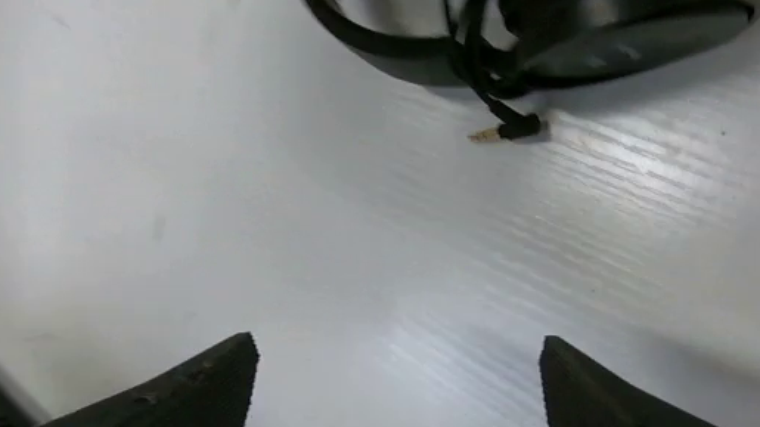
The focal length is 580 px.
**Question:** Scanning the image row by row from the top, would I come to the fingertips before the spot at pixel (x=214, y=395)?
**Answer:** yes

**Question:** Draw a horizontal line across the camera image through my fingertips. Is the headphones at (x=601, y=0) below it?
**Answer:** no

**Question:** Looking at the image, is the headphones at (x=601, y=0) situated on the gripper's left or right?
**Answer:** right

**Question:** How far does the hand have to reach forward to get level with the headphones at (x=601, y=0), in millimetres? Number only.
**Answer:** 55

